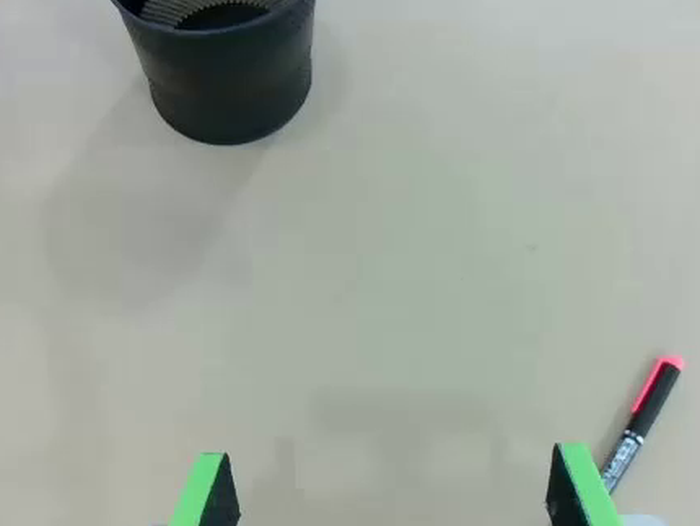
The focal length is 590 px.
range to the spot at (x=492, y=502) = 257 mm
the spot at (x=525, y=471) observed depth = 262 mm
the spot at (x=565, y=324) distance from the spot at (x=565, y=202) = 63 mm
dist the spot at (x=238, y=367) to the spot at (x=492, y=502) = 134 mm
the spot at (x=262, y=121) depth value = 267 mm
depth of the spot at (x=565, y=324) = 278 mm
measured depth of the spot at (x=565, y=202) = 291 mm
range to the spot at (x=238, y=367) = 259 mm
